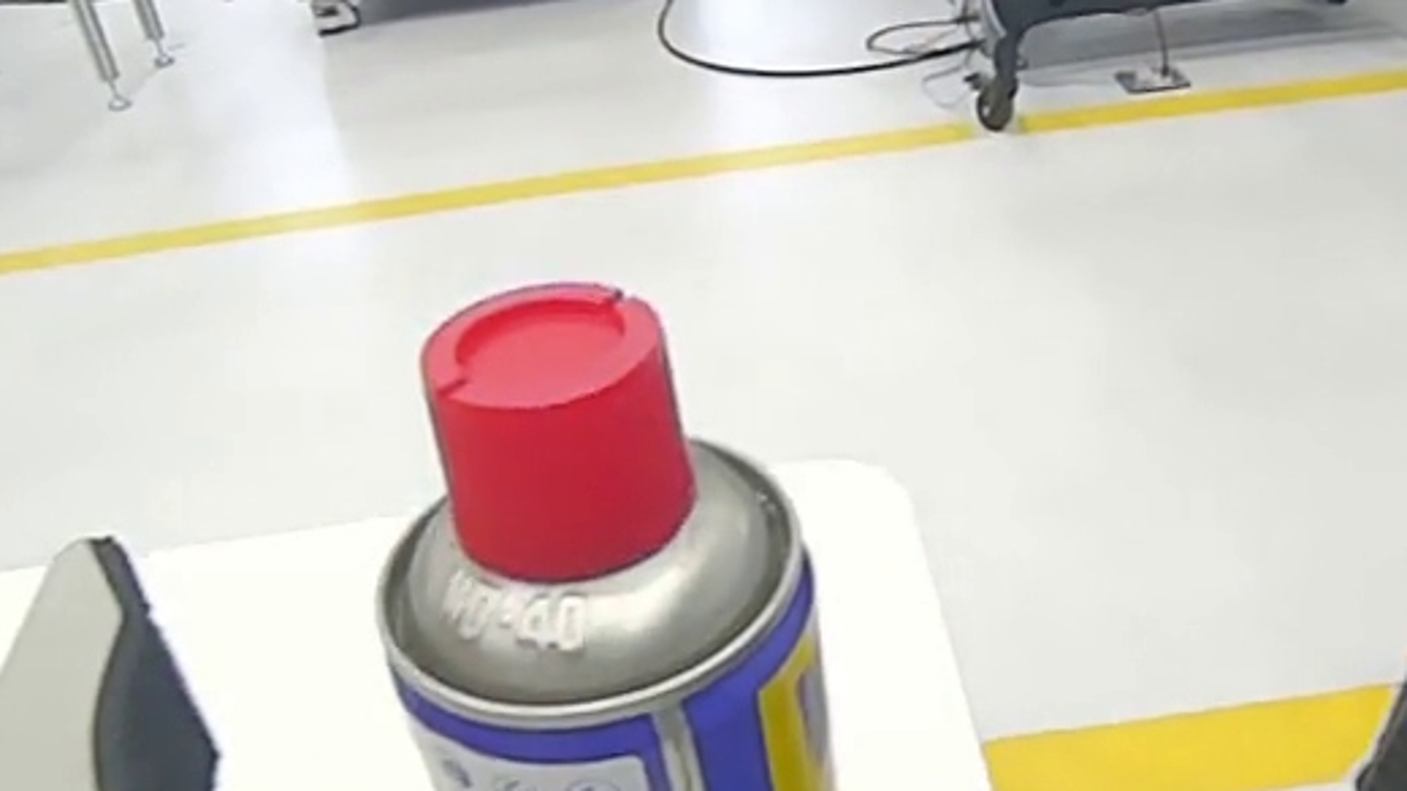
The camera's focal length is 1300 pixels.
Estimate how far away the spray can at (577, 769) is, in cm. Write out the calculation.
Physical size ≈ 5.7 cm
Endpoints: (432, 787), (830, 739)
Apparent size = √((830 - 432)² + (787 - 739)²) = 401 px
Distance = focal length · physical size / apparent size = 1300 · 5.7 / 401 = 18.5 cm
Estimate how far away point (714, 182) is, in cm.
230.9
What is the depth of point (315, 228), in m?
2.339
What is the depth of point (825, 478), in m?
0.457
